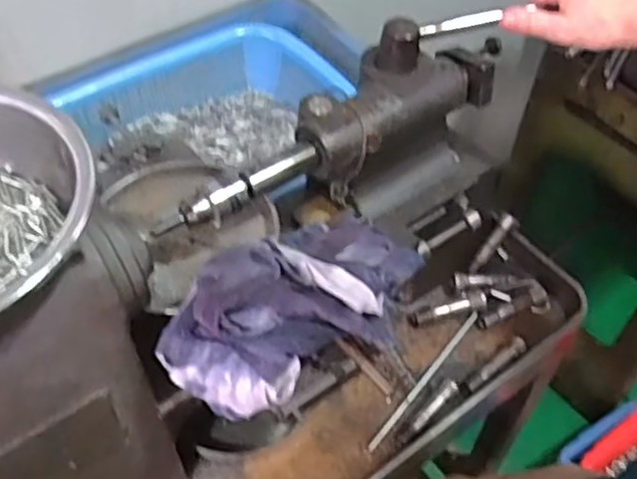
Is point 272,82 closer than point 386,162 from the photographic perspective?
No

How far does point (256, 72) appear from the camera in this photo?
2.779 ft

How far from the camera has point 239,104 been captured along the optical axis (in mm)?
833

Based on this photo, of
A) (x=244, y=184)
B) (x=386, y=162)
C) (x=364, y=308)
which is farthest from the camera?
(x=386, y=162)

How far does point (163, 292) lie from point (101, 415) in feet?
0.314

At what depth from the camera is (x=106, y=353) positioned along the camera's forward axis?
1.444 feet

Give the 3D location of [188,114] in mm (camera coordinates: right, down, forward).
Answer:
(-154, -147, 809)

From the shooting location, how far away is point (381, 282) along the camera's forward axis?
45.3 cm

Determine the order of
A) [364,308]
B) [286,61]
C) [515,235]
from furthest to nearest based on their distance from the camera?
[286,61], [515,235], [364,308]

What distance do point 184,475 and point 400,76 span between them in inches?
14.99

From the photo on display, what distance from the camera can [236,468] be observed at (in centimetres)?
60.8

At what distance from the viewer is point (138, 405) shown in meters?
0.492

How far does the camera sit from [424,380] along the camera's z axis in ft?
2.177

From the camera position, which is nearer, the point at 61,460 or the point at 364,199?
the point at 61,460

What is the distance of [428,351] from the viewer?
2.264ft

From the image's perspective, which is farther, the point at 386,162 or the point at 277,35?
the point at 277,35

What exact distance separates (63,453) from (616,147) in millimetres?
874

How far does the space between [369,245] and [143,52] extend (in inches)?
16.18

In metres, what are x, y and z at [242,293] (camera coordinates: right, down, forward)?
(-0.046, 0.033, 0.417)

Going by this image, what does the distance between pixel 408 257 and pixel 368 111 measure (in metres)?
0.127

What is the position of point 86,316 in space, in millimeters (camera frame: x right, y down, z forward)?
(-141, 47, 418)

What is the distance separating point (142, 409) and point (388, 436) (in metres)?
0.239

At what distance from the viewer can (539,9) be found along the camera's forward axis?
567 mm
